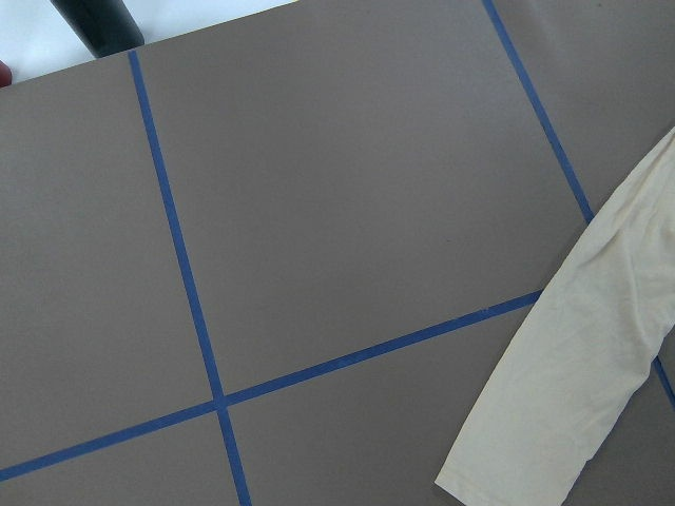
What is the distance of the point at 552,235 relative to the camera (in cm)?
48.9

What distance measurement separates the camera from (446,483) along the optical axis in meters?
0.433

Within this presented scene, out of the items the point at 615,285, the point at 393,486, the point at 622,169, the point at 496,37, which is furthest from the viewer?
the point at 496,37

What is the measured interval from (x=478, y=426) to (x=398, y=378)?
0.083 metres

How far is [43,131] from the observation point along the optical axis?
52.7 cm

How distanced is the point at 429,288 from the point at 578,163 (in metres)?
0.206

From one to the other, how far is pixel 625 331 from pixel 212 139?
0.452 meters

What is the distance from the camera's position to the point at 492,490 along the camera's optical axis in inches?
16.99

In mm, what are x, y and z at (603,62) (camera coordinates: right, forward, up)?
(290, 534, 211)

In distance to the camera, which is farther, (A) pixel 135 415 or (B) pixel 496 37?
(B) pixel 496 37

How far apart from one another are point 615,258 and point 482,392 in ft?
0.611

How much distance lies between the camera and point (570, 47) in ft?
1.770

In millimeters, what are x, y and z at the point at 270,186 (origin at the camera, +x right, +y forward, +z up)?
(-70, 506, 72)

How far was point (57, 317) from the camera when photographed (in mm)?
477

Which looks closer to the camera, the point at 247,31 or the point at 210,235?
the point at 210,235

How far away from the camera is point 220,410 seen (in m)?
0.454

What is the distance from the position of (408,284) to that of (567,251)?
0.529 feet

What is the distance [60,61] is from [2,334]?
0.366 meters

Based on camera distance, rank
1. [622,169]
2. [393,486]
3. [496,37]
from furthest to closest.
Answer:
[496,37] → [622,169] → [393,486]

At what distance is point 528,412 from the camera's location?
447 mm

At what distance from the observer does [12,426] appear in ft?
1.487

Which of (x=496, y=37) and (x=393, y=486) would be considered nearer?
(x=393, y=486)

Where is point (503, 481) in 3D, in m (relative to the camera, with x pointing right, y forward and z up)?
(0.146, 0.433, -0.199)
